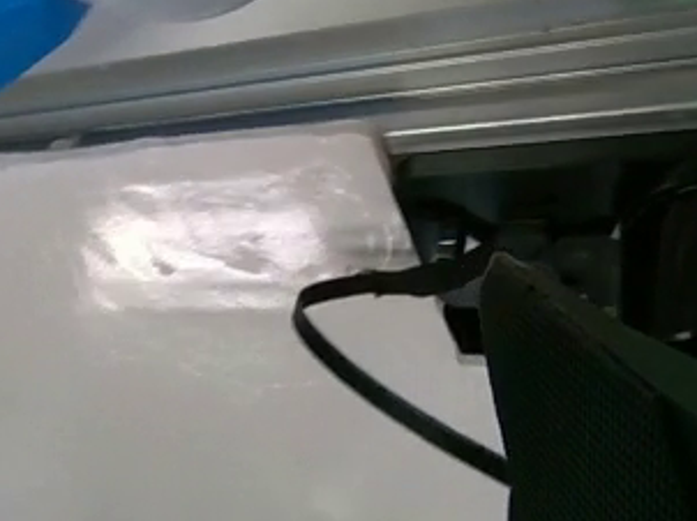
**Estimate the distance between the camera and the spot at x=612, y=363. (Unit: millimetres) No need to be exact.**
It's 101 millimetres away.

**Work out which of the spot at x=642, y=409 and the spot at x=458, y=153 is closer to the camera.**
Going with the spot at x=642, y=409.

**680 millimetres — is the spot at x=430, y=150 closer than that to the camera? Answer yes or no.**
yes

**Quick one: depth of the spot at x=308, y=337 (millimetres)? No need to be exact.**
300 millimetres from the camera.

